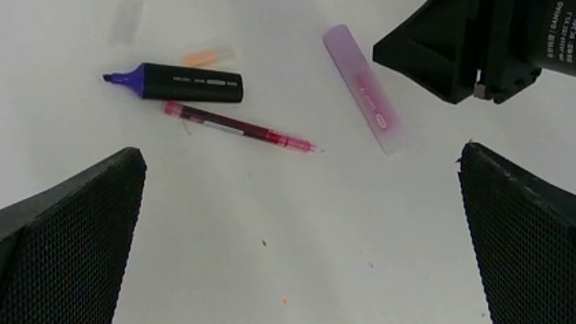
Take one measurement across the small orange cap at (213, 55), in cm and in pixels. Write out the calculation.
Real size ≈ 4.1 cm
Opposite edges: (182, 63), (231, 51)
Apparent size = √((231 - 182)² + (63 - 51)²) = 50 px
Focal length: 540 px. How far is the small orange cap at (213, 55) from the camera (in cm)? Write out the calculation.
Depth = focal length × real size / apparent size = 540 × 4.1 / 50 = 44.3 cm
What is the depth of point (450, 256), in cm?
41.7
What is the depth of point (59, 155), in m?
0.344
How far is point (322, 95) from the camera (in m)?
0.442
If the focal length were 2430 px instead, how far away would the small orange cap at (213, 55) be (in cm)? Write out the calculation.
Depth = focal length × real size / apparent size = 2430 × 4.1 / 50 = 199.3 cm
